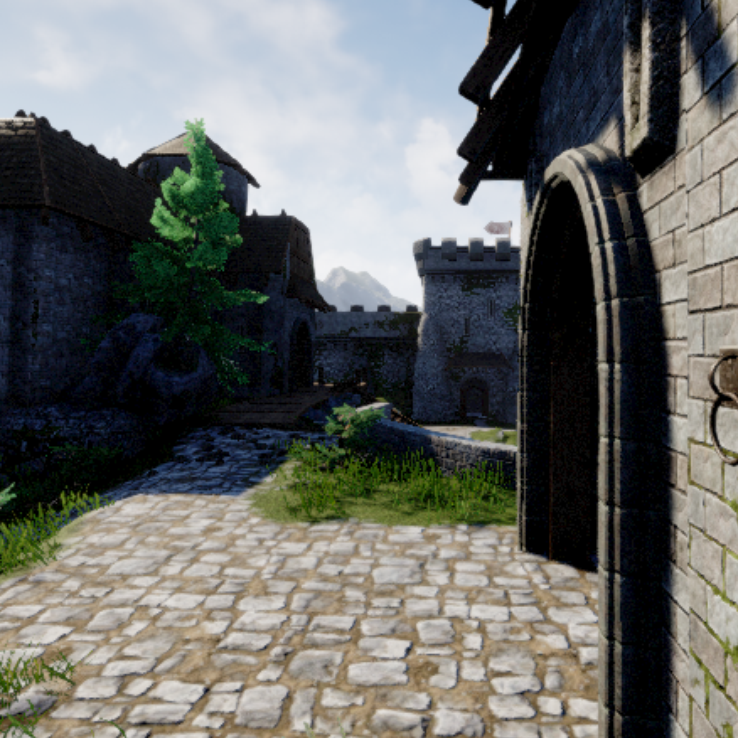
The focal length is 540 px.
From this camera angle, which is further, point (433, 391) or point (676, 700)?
point (433, 391)

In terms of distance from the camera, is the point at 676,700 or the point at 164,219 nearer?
the point at 676,700

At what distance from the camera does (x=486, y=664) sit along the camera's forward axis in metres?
4.10

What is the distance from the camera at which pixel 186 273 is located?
60.6 feet

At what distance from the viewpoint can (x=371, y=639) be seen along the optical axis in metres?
4.51

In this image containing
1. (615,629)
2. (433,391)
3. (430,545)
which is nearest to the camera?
(615,629)

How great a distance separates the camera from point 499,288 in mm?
49815

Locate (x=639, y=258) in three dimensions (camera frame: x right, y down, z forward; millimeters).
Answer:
(1509, -618, 2846)

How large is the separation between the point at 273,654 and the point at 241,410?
1593 centimetres

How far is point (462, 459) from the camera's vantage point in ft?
32.5

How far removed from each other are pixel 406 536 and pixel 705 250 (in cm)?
544

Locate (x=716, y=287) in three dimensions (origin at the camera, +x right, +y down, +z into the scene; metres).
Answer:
(1.41, -0.33, 2.05)

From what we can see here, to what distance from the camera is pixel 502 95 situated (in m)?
5.11

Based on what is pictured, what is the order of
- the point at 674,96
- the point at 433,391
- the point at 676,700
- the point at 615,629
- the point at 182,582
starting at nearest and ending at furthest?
the point at 674,96
the point at 676,700
the point at 615,629
the point at 182,582
the point at 433,391

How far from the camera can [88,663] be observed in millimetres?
4132

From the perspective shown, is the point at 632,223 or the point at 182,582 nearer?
the point at 632,223

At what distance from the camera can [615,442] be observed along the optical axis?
2851mm

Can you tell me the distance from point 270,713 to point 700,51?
4.39 meters

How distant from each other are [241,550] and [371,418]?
16.6ft

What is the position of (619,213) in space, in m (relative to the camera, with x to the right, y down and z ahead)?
(1.49, -0.93, 3.03)

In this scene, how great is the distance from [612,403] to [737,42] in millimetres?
1744

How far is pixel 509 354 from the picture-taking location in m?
49.9

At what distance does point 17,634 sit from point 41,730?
145 cm
